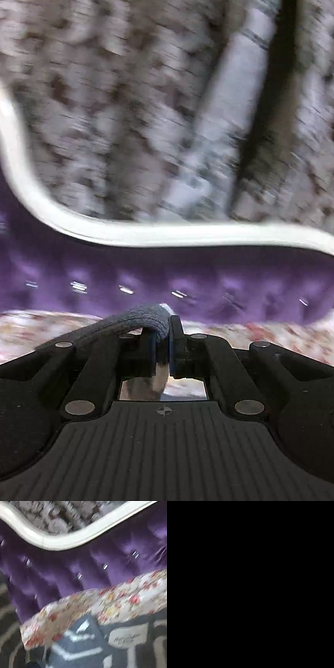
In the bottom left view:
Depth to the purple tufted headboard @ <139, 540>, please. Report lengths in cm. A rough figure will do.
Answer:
48 cm.
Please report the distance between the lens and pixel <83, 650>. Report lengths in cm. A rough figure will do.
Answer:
35 cm.
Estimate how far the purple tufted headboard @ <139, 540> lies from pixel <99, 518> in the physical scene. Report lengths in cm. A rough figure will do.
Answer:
14 cm.
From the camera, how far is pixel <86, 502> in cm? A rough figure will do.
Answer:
56 cm.
